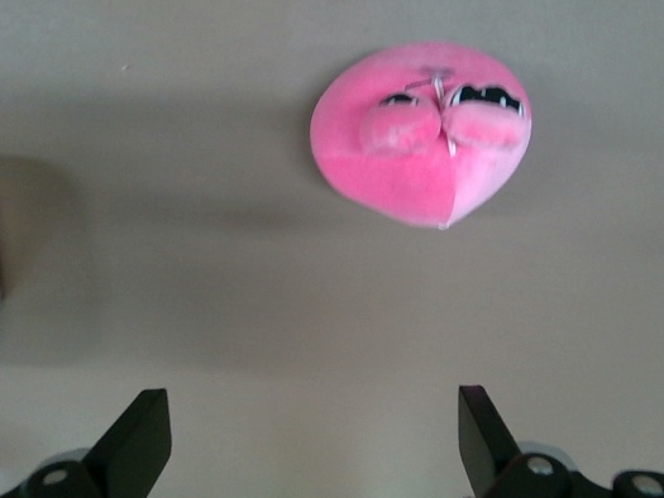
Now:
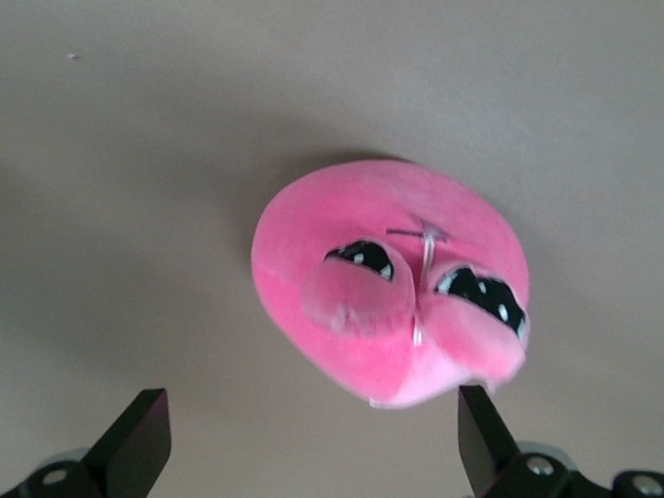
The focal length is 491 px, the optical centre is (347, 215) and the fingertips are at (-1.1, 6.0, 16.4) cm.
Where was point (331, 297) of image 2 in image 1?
[382, 125]
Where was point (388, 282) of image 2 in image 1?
[418, 108]
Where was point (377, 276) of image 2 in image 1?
[408, 105]
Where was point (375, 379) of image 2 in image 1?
[435, 197]
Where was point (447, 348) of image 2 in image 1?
[471, 135]
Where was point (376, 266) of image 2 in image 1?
[406, 101]
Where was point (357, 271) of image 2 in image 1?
[393, 107]
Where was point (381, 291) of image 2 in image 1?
[414, 111]
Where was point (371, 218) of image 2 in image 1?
[390, 83]
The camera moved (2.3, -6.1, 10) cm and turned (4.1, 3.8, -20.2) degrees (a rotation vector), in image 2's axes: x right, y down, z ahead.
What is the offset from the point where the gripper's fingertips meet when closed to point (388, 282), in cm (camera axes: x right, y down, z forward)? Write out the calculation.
In image 1: (418, 108)
Lens distortion: small
With the camera's turn undone = (418, 108) rotated by (-4.1, -3.8, 20.2) degrees = (411, 169)
Shift in y = 169 − 282 = -113 px
Pixels from centre = 169 − 215 = -46 px
Depth = (focal length × move down − pixels from centre × move ahead) ÷ shift = (491 × (-6.1) − (-46) × 10) ÷ (-113) = (-2995.1 − (-460)) ÷ (-113) = -2535.1 ÷ (-113) = 22.4 cm
Right of the camera = (x − centre x) × depth ÷ focal length = (388 − 347) × 22.4 ÷ 491 = 1.9 cm
Down from the camera = (y − centre y) × depth ÷ focal length = (282 − 215) × 22.4 ÷ 491 = 3.1 cm
Offset = (right, down, depth) − fingertips = (1.9, 3.1, 22.4) − (-1.1, 6.0, 16.4) = (3.0, -2.9, 6.0) cm
Would the fingertips close on that exact spot? no
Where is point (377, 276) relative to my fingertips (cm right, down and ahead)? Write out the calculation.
In image 1: (408, 105)
Lens distortion: small
With the camera's turn undone = (408, 105) rotated by (-4.1, -3.8, 20.2) degrees = (403, 163)
Shift in y = 163 − 276 = -113 px
Pixels from centre = 163 − 215 = -52 px
Depth = (focal length × move down − pixels from centre × move ahead) ÷ shift = (491 × (-6.1) − (-52) × 10) ÷ (-113) = (-2995.1 − (-520)) ÷ (-113) = -2475.1 ÷ (-113) = 21.9 cm
Right of the camera = (x − centre x) × depth ÷ focal length = (377 − 347) × 21.9 ÷ 491 = 1.3 cm
Down from the camera = (y − centre y) × depth ÷ focal length = (276 − 215) × 21.9 ÷ 491 = 2.7 cm
Offset = (right, down, depth) − fingertips = (1.3, 2.7, 21.9) − (-1.1, 6.0, 16.4) = (2.4, -3.3, 5.5) cm
Would the fingertips close on that exact spot? no
